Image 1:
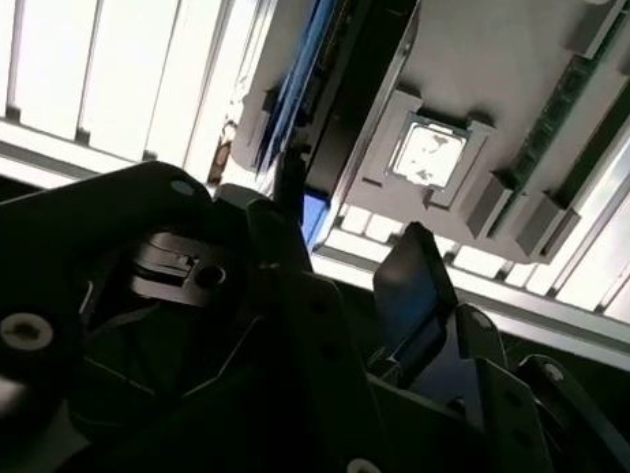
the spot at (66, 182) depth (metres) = 0.326
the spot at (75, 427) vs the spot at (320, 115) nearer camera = spot at (75, 427)
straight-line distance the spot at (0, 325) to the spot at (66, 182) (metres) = 0.288
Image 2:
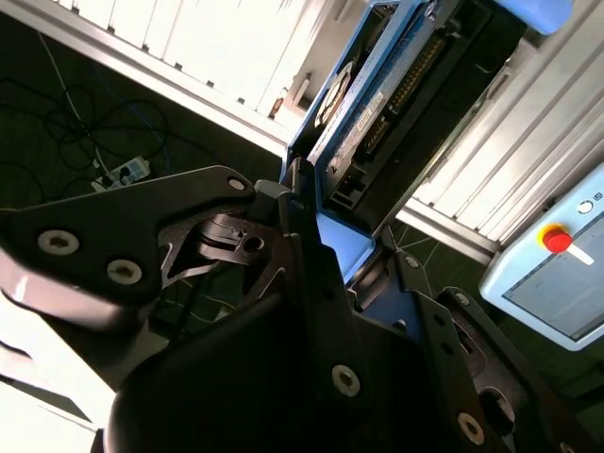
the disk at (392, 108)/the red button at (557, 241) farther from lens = red button
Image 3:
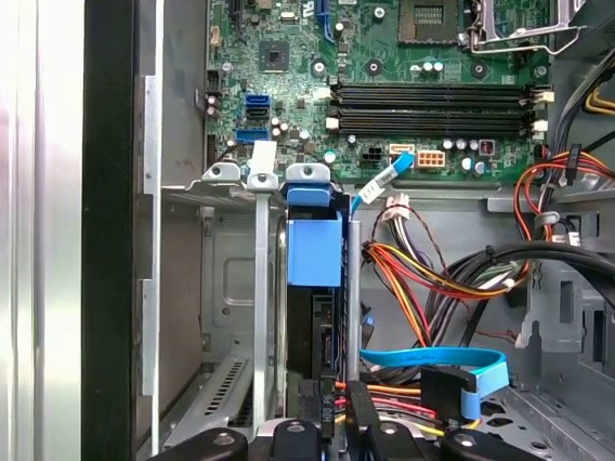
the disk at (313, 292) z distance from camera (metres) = 0.173
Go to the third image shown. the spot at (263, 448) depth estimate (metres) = 0.109
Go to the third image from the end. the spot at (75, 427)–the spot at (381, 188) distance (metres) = 0.267
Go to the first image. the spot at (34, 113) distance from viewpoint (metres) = 0.308
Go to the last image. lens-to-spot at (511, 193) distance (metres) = 0.310
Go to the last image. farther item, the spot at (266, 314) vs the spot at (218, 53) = spot at (218, 53)
